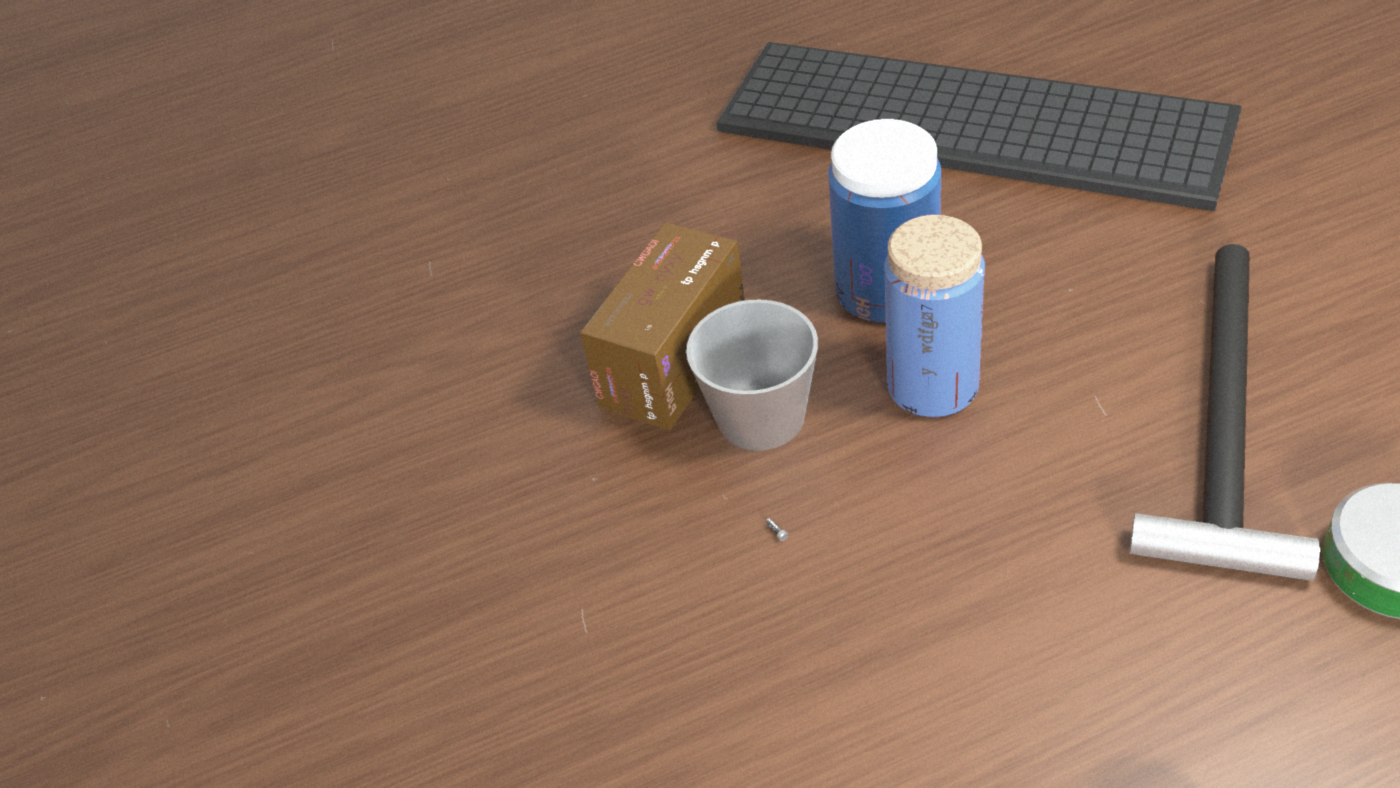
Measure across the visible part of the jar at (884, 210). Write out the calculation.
Real size ≈ 15.2 cm
Edges: (884, 119), (884, 321)
Apparent size = 321 − 119 = 202 px
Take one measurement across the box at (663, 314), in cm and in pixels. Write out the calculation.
Real size ≈ 15.1 cm
Edges: (613, 411), (706, 233)
Apparent size = √((706 − 613)² + (411 − 233)²) = 201 px
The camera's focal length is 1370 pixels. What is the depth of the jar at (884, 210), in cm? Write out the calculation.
Distance = focal length × real size / apparent size = 1370 × 15.2 / 202 = 103.1 cm
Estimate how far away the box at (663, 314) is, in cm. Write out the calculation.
Distance = focal length × real size / apparent size = 1370 × 15.1 / 201 = 102.9 cm
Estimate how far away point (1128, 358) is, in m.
1.009
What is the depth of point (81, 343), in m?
1.157
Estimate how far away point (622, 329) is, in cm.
97.5
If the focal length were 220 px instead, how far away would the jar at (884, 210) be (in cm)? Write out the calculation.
Distance = focal length × real size / apparent size = 220 × 15.2 / 202 = 16.6 cm
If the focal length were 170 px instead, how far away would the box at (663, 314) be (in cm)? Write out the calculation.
Distance = focal length × real size / apparent size = 170 × 15.1 / 201 = 12.8 cm
